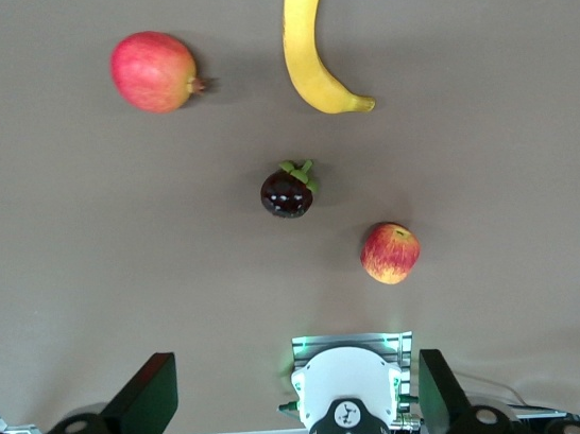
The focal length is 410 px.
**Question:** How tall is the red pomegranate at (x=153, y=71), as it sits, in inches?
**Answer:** ~3 inches

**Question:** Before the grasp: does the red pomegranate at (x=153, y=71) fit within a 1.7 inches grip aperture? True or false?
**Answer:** false

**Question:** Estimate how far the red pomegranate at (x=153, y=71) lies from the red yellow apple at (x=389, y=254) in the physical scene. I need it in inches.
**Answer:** ~13 inches

